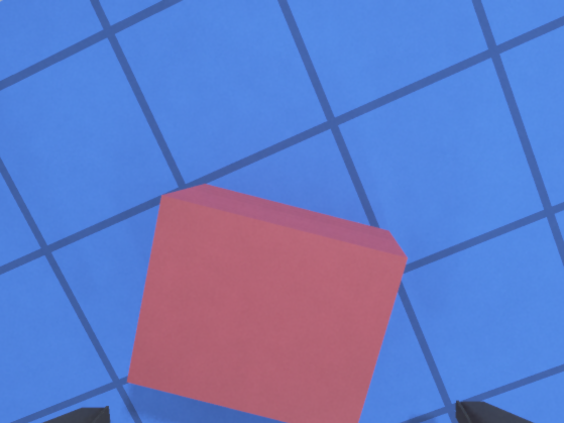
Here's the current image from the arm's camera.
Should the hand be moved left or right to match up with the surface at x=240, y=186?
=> left
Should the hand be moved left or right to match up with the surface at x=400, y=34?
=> right
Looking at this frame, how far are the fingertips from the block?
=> 1.5 inches
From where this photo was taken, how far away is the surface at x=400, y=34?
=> 5.1 inches
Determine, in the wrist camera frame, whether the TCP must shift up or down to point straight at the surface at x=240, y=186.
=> up
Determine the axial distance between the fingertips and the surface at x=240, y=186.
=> 0.8 inches
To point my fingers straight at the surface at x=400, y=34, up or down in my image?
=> up
